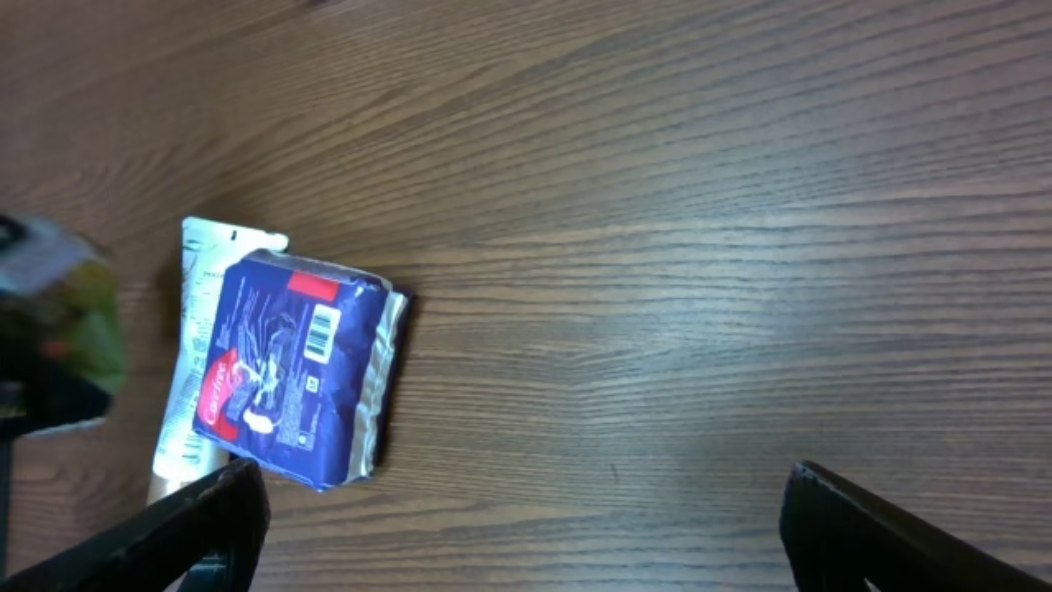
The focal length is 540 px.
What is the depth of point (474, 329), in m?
0.343
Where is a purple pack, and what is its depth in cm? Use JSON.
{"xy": [313, 314], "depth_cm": 31.9}
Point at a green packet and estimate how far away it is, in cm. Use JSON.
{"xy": [59, 328], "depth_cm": 31.5}
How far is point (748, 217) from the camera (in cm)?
28.8
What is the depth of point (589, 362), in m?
0.314
